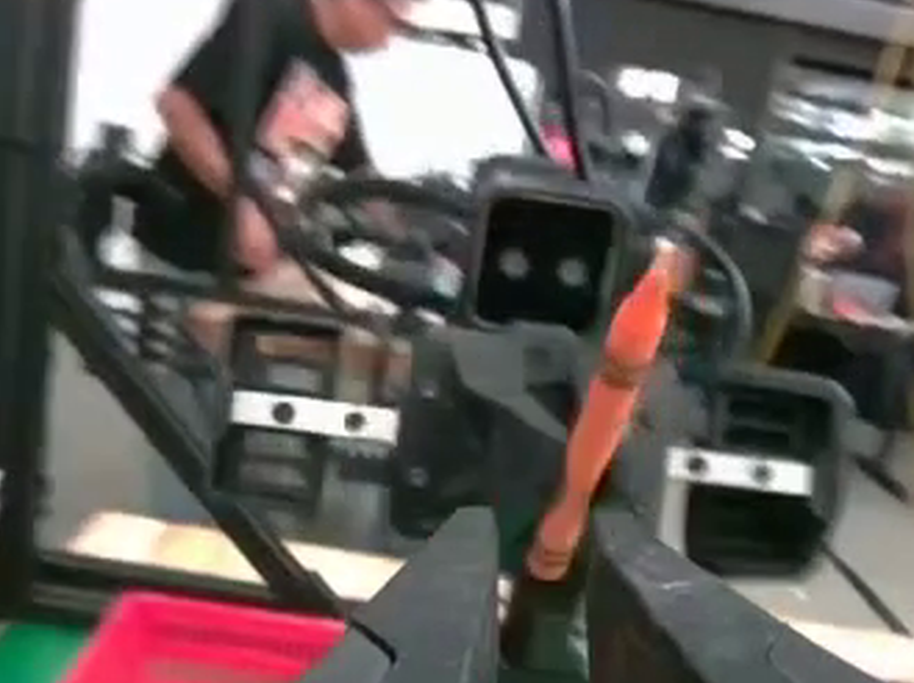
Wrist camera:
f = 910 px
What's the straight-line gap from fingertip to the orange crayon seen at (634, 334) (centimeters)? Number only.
5.6
